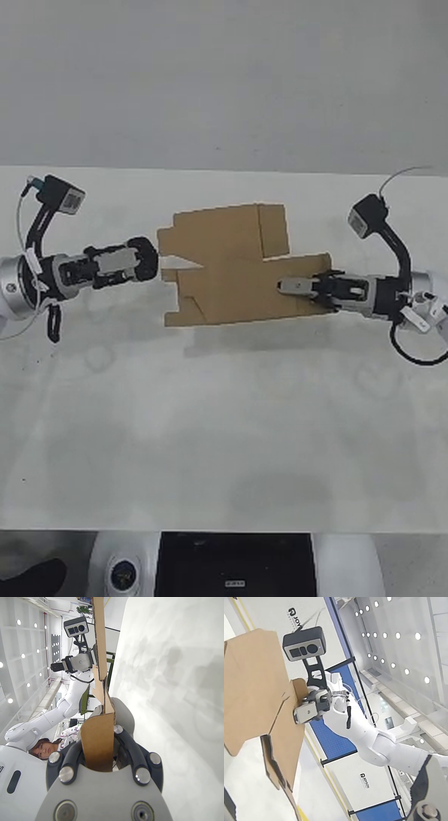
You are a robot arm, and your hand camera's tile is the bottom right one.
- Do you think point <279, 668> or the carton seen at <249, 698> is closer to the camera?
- the carton seen at <249, 698>
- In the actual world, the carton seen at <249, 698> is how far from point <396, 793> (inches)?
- ~156.7 in
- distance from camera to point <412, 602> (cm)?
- ~539.6 cm
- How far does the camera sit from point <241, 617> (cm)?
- ~279.5 cm
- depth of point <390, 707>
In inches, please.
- ~247.2 in
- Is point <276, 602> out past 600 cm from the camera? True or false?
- false
